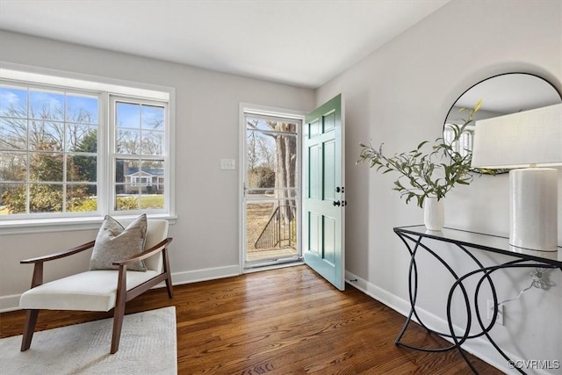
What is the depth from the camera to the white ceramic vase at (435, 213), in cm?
163.7
